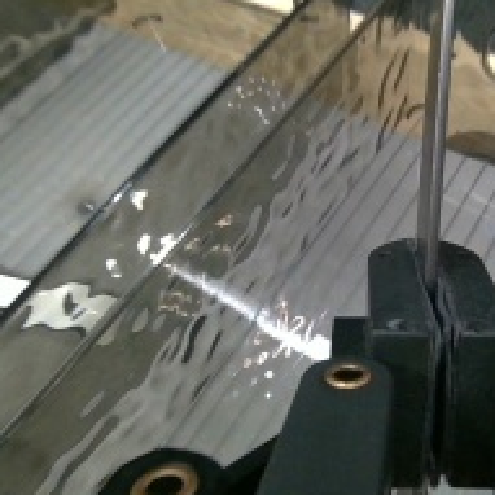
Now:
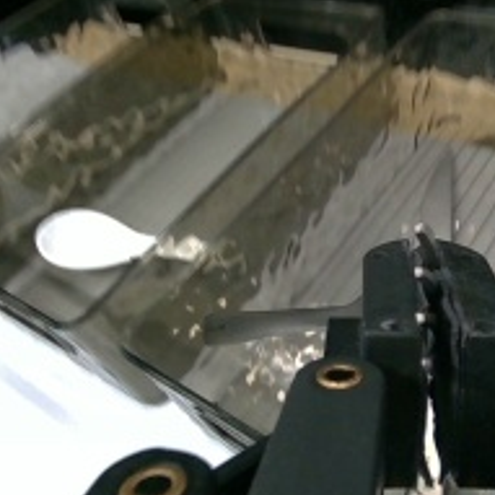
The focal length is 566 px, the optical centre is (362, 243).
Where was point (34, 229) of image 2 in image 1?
out of view
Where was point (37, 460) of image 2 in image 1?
out of view
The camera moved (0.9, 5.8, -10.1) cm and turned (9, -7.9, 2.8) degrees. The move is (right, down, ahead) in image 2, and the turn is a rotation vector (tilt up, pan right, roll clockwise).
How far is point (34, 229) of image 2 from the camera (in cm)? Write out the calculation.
Match in image 1: out of view, so can't triangulate
Estimated depth ≈ 37.0 cm
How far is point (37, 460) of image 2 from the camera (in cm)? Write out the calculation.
Match in image 1: out of view, so can't triangulate
Estimated depth ≈ 27.8 cm
